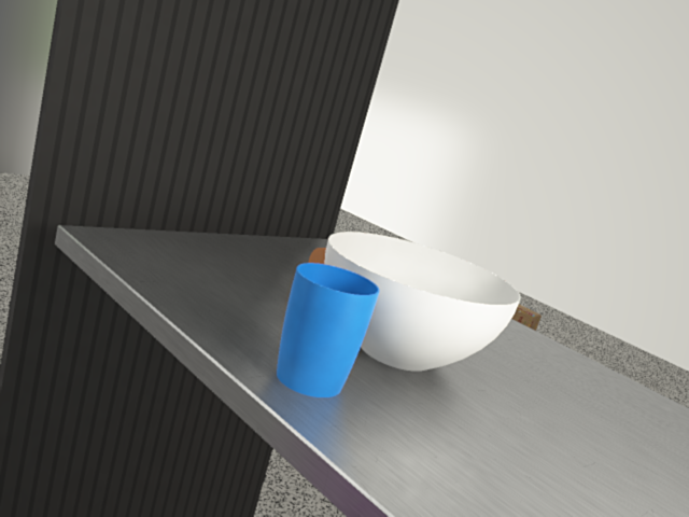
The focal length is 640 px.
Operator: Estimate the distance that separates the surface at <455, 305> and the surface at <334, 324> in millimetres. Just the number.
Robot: 134
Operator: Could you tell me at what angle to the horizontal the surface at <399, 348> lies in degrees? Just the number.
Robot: 50
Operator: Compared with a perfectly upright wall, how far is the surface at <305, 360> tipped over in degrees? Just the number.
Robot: 6
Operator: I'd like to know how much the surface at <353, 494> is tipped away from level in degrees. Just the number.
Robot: 89
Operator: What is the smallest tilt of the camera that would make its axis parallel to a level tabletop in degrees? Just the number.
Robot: 14
